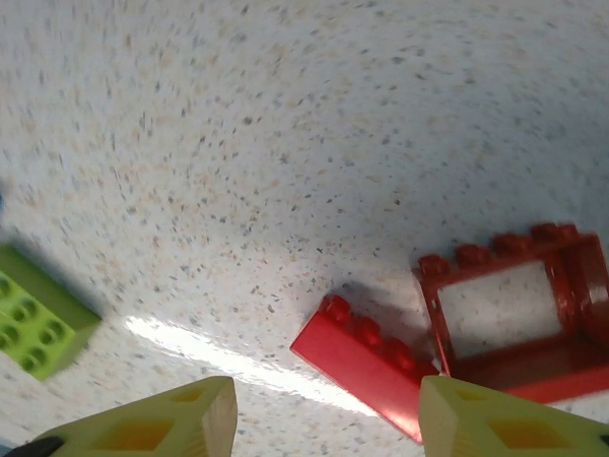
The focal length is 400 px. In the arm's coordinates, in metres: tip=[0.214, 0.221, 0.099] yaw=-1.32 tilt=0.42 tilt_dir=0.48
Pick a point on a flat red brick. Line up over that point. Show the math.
Flat red brick: pixel (376, 367)
Where the gripper would land: (342, 330)
Gap right in the image ~ 0.013 m
Gap up in the image ~ -0.014 m
Image right, in the arm's axes = (cos(yaw), sin(yaw)) = (cos(-1.32), sin(-1.32)) = (0.248, -0.969)
Image up, in the arm's axes = (-sin(yaw), cos(yaw)) = (0.969, 0.248)
Move = gap right * image right + gap up * image up = 0.013 * (0.248, -0.969) + (-0.014) * (0.969, 0.248) = (-0.010, -0.016) m
Target = tip + move = (0.214, 0.221) + (-0.010, -0.016) = (0.204, 0.205) m
Length of the move = sqrt((-0.010)**2 + (-0.016)**2) = 0.019 m
Lined up already (within 0.02 m)? 0.019 < 0.02, so yes
